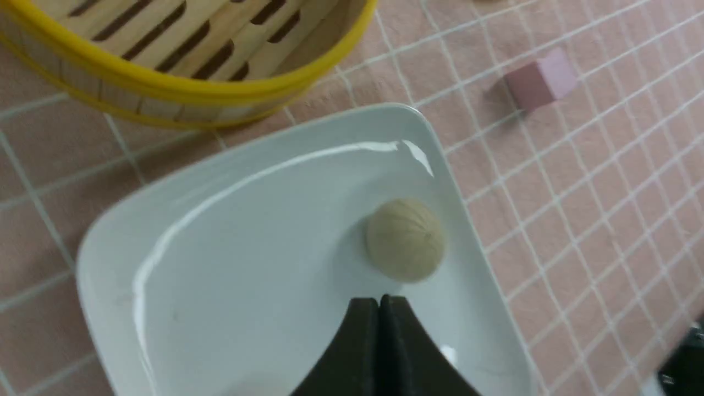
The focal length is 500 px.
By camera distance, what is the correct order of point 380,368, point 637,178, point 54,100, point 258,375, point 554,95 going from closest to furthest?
point 380,368 → point 54,100 → point 258,375 → point 554,95 → point 637,178

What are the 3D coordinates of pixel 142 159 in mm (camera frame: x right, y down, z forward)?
(-112, -23, 262)

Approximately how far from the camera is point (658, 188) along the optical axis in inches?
19.01

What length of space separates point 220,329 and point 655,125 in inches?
18.09

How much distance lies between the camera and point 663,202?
48.4cm

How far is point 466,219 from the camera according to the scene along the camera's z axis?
1.140ft

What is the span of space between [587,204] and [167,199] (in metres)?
0.34

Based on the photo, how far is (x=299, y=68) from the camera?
9.77 inches

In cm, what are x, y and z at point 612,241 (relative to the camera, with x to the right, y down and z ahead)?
(22.6, 3.3, 44.0)

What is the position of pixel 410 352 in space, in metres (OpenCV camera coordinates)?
(0.010, 0.026, 0.089)

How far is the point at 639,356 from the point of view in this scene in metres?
0.44

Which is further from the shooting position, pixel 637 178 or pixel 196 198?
pixel 637 178

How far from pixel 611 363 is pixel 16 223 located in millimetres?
436

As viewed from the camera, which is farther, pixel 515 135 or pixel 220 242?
pixel 515 135

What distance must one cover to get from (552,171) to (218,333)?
0.975 ft

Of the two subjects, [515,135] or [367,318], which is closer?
[367,318]

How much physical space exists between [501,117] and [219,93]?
0.25 meters

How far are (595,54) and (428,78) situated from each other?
204 mm

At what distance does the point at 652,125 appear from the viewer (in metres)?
0.49

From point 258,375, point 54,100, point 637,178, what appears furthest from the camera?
point 637,178

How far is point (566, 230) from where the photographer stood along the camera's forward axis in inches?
16.33

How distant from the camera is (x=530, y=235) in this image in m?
0.40

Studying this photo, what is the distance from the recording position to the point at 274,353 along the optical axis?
0.28 m
